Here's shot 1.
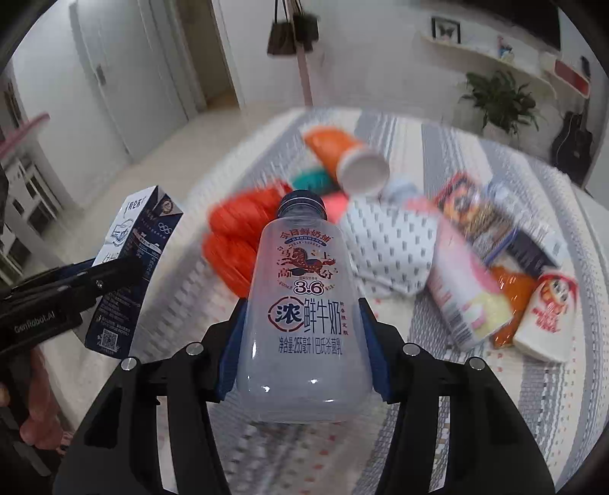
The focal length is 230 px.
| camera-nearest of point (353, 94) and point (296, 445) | point (296, 445) |
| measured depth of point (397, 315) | 175 mm |
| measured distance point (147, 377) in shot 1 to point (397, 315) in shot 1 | 174 mm |
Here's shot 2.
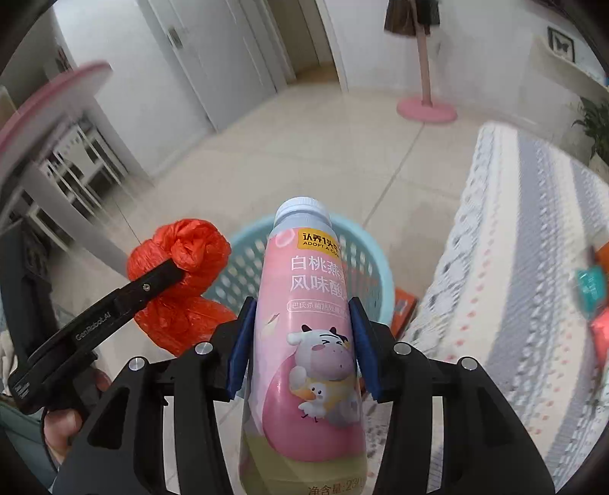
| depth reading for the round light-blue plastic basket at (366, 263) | 312 mm |
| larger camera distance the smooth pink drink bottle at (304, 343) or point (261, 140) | point (261, 140) |
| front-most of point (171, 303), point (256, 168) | point (171, 303) |
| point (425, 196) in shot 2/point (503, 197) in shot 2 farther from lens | point (425, 196) in shot 2 |
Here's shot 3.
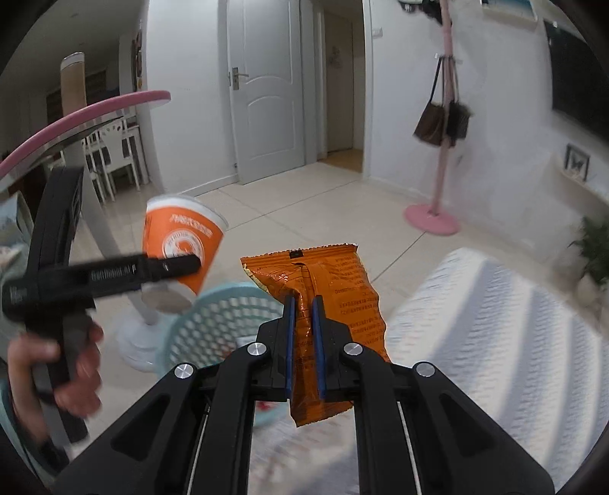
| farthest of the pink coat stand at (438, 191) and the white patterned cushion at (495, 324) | the pink coat stand |
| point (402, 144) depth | 1463 mm |
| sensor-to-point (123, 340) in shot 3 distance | 614 mm |
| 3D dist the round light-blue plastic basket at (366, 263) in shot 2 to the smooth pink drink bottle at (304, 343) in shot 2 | 245 mm |
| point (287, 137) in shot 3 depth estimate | 2041 mm |
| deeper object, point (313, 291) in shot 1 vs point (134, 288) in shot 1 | point (134, 288) in shot 1 |
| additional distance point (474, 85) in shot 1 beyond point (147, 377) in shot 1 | 746 mm |
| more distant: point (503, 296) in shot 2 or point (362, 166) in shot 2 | point (362, 166) in shot 2 |
